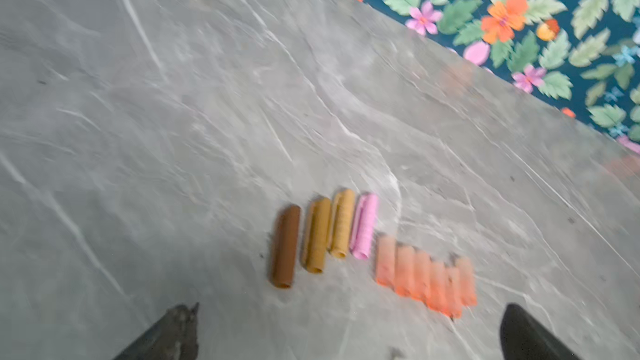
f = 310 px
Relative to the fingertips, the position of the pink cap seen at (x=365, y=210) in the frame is higher.
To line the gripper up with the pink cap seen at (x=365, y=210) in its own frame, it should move 1.1 cm right and 8.4 cm down.
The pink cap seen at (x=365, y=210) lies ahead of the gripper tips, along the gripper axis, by 15.7 cm.
